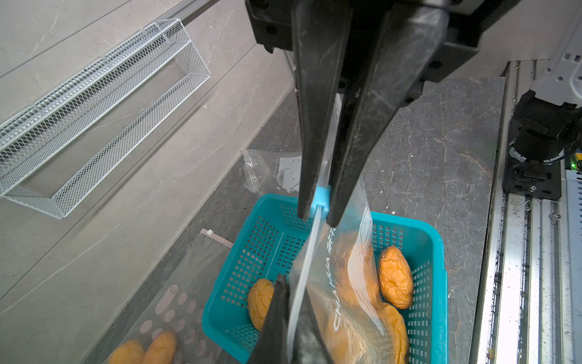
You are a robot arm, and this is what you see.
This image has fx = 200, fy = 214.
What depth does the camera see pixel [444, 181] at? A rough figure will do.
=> 0.45 metres
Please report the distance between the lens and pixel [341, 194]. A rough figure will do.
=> 0.08 metres
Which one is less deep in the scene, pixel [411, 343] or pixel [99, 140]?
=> Pixel [411, 343]
